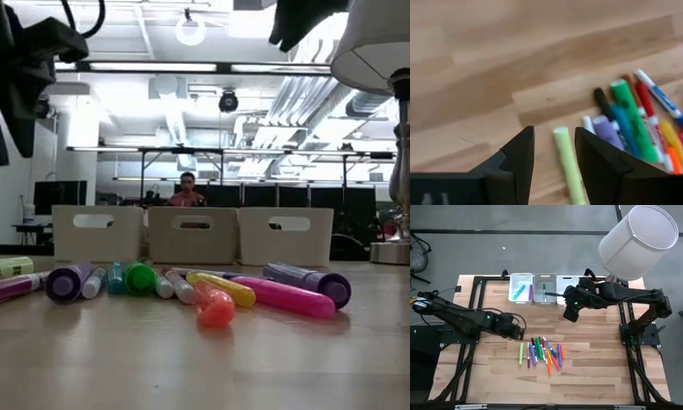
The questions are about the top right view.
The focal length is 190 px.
(1) How far would my fingertips travel in a straight line to get to the yellow-green marker at (569, 165)?
A) 125 mm B) 28 mm C) 59 mm
Solution: A
